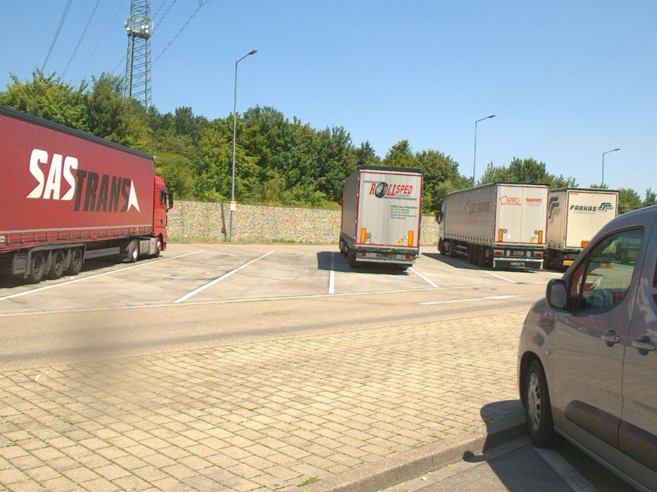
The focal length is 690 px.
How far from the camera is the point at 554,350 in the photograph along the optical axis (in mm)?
4913

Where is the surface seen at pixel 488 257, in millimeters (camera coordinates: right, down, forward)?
(8038, 563, 34235)

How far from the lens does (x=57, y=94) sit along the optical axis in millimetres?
43167

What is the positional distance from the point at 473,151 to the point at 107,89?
3735cm

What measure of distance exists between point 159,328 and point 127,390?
5045mm

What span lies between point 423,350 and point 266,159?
4817 centimetres

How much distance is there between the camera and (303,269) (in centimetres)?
2681

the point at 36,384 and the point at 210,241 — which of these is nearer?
the point at 36,384

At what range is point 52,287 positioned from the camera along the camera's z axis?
17.3m

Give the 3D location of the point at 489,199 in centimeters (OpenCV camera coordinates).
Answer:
(783, -213, 3312)

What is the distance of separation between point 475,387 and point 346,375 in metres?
1.30

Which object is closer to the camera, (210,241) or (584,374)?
(584,374)

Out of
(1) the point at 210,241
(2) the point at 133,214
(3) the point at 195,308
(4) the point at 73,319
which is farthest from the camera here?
(1) the point at 210,241

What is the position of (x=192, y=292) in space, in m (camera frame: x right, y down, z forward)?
(-3.45, 1.14, 17.50)

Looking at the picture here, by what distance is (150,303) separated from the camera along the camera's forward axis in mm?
15175

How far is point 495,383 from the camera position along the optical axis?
6.87 m

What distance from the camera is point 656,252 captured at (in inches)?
146

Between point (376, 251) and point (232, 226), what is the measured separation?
20803mm

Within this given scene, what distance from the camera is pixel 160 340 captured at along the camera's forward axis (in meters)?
9.68

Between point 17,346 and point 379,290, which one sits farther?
point 379,290

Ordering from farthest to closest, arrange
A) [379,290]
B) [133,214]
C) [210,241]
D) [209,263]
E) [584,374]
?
[210,241] > [209,263] > [133,214] > [379,290] > [584,374]

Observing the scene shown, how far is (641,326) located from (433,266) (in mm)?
29455

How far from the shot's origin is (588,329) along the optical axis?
439cm
